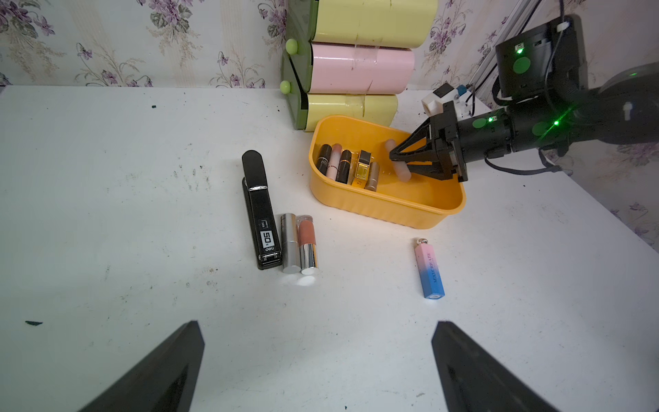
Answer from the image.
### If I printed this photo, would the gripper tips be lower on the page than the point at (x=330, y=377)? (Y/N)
N

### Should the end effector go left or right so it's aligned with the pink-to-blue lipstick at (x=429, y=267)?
right

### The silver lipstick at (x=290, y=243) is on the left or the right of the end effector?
left

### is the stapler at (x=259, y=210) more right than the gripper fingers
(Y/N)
N

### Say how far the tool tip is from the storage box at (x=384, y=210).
~10 inches

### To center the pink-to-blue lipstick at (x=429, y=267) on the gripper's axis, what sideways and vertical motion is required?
right by 6 inches; down by 5 inches

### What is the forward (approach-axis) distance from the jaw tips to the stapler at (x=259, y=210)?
~8 inches

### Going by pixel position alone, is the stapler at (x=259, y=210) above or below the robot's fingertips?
above

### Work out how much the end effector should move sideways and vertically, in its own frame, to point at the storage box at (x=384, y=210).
right by 3 inches; down by 3 inches

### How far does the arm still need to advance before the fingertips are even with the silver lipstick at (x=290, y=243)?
~7 inches

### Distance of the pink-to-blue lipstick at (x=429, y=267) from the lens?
~13 inches

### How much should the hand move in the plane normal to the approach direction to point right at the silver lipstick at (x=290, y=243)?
left by 2 inches; down by 4 inches

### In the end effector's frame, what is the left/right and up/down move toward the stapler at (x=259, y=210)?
left by 3 inches; down by 2 inches

